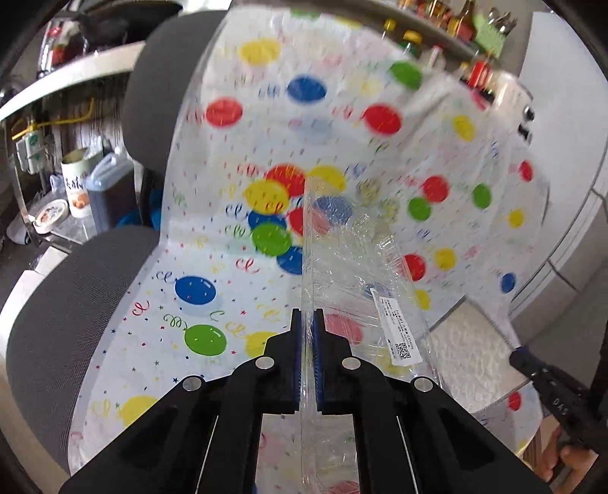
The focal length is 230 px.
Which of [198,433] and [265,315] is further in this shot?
[265,315]

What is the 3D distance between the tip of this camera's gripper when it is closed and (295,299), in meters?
0.151

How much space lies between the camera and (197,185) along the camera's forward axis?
268 millimetres

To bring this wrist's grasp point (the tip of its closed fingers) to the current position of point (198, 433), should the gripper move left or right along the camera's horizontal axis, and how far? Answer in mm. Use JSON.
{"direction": "left", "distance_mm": 30}

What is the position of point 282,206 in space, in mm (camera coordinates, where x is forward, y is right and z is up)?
(292, -30, 67)

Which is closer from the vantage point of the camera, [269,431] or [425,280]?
[269,431]

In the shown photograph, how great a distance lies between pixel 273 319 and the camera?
25.0 centimetres

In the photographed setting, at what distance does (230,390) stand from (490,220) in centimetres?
44.3

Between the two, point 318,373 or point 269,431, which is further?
point 269,431

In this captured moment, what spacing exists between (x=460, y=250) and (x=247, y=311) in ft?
1.122

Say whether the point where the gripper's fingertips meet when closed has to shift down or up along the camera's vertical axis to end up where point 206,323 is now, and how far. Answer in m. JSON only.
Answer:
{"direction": "down", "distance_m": 0.033}

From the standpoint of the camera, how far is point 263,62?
0.672 ft

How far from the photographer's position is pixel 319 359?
0.274 feet

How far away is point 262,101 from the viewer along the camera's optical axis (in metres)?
0.228

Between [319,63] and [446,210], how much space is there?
27.2 cm

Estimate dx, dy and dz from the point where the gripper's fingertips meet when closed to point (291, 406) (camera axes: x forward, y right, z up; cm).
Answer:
(-6.6, -0.4, -1.3)

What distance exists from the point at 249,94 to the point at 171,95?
10.7 centimetres

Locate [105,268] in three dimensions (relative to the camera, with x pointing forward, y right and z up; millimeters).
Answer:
(218, -257, -11)

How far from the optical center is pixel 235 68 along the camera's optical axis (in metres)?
0.206

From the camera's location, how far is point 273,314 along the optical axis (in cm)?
25.6

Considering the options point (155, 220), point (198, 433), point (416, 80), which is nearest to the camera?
point (198, 433)

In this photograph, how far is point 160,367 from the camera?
0.559 feet

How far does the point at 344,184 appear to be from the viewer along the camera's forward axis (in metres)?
0.275

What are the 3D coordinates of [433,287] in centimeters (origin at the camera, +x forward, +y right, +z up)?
(35.2, 21.4, -4.8)

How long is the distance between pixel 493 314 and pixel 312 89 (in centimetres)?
52.2

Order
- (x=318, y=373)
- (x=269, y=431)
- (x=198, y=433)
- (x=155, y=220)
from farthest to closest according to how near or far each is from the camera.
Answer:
(x=155, y=220), (x=269, y=431), (x=318, y=373), (x=198, y=433)

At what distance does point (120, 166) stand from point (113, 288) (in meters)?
0.661
